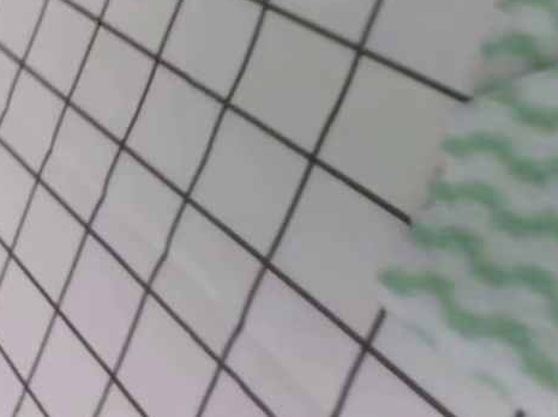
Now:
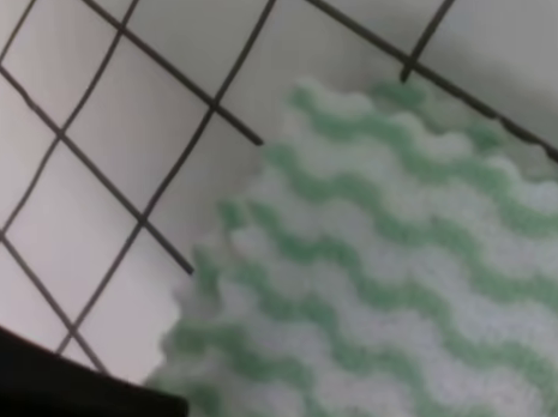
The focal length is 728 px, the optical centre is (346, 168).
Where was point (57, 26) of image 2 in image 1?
[212, 16]
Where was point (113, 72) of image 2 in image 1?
[270, 44]
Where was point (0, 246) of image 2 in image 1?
[190, 210]
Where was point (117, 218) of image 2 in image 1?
[292, 166]
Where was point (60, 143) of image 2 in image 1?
[231, 113]
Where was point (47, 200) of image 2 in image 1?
[226, 164]
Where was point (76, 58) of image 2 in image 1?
[234, 39]
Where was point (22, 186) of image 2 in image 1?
[201, 156]
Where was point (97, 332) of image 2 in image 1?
[290, 265]
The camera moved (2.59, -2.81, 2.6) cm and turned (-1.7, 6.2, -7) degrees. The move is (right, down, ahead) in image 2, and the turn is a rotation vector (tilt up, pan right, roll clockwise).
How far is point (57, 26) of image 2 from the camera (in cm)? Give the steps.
In image 1: (212, 16)
Lens distortion: small
Without the rotation = (212, 16) rotated by (1.7, -6.2, 7) degrees = (149, -31)
Parallax in x = 149 - 57 = 92 px
Pixels from centre = 149 - 346 = -197 px
Depth = (focal length * move right - pixels from centre * move ahead) / parallax = (728 * 2.59 - (-197) * 2.6) / 92 = (1885.52 - (-512.2)) / 92 = 2397.72 / 92 = 26.1 cm
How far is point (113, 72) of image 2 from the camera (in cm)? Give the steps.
In image 1: (270, 44)
Lens distortion: small
Without the rotation = (270, 44) rotated by (1.7, -6.2, 7) degrees = (206, 6)
Parallax in x = 206 - 113 = 93 px
Pixels from centre = 206 - 346 = -140 px
Depth = (focal length * move right - pixels from centre * move ahead) / parallax = (728 * 2.59 - (-140) * 2.6) / 93 = (1885.52 - (-364)) / 93 = 2249.52 / 93 = 24.2 cm
